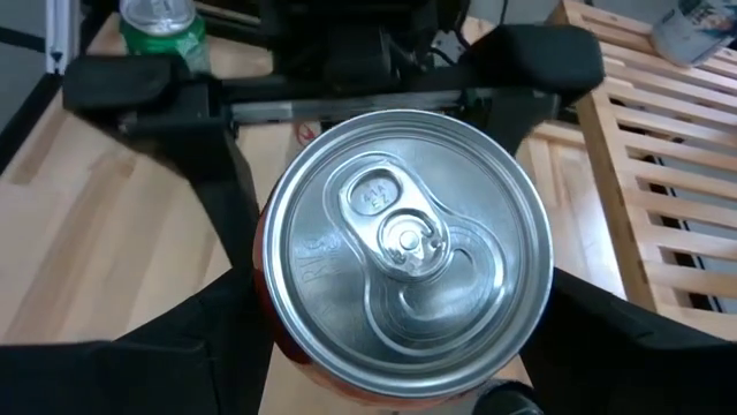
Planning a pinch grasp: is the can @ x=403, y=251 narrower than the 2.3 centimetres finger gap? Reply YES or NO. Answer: NO
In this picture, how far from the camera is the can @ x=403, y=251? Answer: 6.9 centimetres
